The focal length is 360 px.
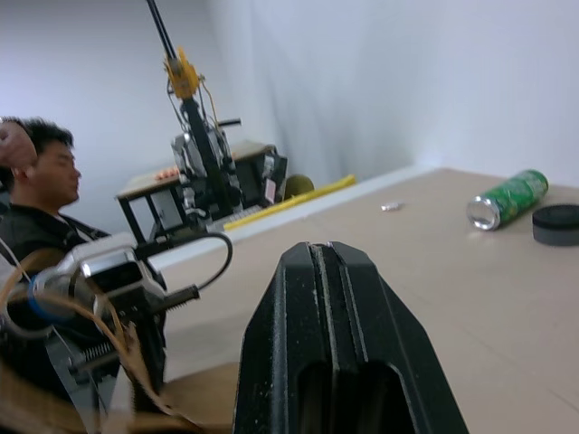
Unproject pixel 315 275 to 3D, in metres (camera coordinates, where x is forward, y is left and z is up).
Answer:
(0.074, -0.006, -0.012)

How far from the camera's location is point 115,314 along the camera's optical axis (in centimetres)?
29.3

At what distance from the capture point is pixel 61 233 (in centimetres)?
89.4

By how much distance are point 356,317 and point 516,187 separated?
1.952ft

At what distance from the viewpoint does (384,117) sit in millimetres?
1005

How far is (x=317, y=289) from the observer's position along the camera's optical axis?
0.232ft

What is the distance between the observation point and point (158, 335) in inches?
12.85

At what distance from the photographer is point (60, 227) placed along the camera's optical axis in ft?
2.971

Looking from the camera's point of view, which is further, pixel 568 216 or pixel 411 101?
pixel 411 101

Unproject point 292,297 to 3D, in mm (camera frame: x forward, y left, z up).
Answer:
(68, -2, -15)

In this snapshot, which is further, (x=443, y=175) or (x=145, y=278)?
(x=443, y=175)

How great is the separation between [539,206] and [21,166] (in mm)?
1133

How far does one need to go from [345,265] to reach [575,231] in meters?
0.497

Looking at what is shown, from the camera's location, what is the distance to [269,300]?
7.1cm

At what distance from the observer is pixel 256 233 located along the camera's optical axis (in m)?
0.881

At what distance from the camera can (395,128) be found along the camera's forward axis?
38.65 inches

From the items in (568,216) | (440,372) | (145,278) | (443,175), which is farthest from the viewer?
(443,175)

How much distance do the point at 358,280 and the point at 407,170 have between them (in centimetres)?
97.7

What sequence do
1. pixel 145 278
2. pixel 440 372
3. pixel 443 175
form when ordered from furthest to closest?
pixel 443 175 → pixel 145 278 → pixel 440 372

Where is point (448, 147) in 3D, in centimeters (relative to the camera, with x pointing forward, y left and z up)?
(83.4, -38.4, 15.9)

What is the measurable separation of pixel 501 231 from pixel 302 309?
1.812 feet

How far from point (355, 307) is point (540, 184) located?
0.643 meters

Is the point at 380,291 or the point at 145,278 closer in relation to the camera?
the point at 380,291
